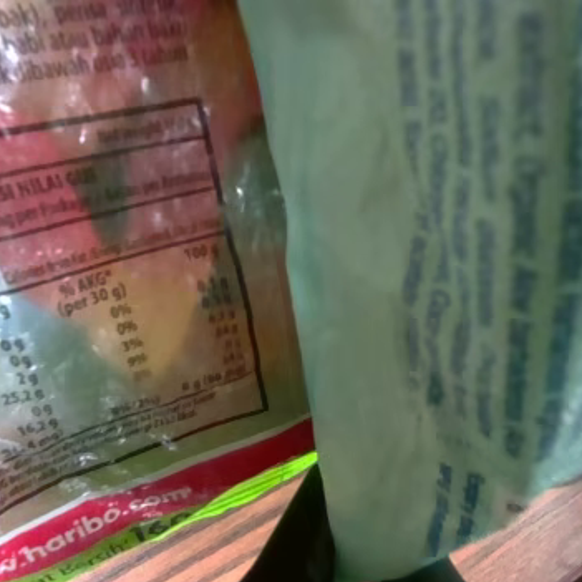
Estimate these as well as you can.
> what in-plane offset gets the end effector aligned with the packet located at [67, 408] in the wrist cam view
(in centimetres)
3.3 cm to the left, then 3.3 cm up
